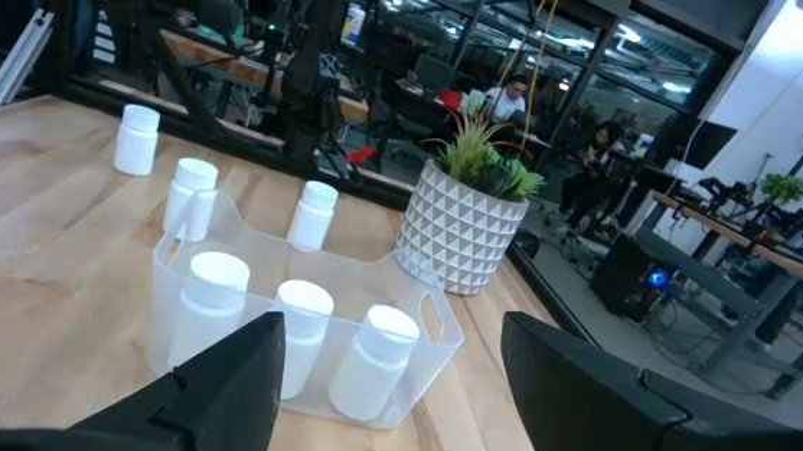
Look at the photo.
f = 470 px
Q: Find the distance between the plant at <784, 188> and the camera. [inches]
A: Approximately 104.5 in.
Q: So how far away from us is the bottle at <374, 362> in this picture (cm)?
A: The camera is 28.9 cm from the bottle at <374, 362>.
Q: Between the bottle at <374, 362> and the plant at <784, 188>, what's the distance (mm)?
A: The distance is about 3423 mm.
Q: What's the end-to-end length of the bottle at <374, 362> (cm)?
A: Around 7.8 cm, longest side.
